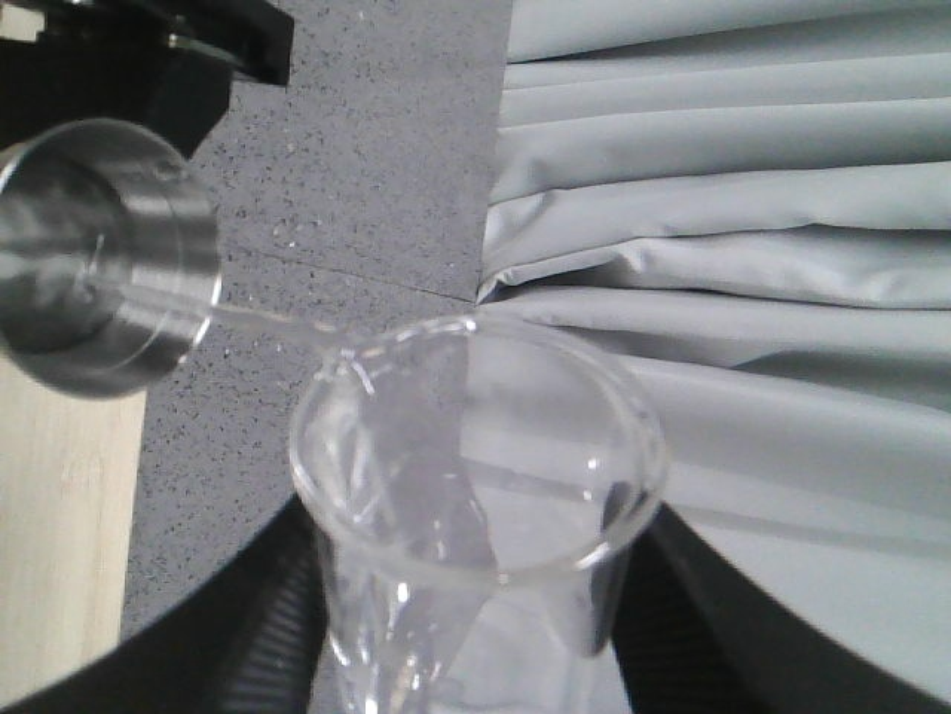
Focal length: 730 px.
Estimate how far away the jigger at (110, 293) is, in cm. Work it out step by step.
Actual size ≈ 4.5 cm
Edge pixels: (110, 119), (110, 397)
Size in the image = 397 - 119 = 278 px
Depth = focal length × actual size / size in the image = 730 × 4.5 / 278 = 11.8 cm
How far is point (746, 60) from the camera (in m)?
0.540
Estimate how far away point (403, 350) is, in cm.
11.6
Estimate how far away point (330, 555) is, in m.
0.103
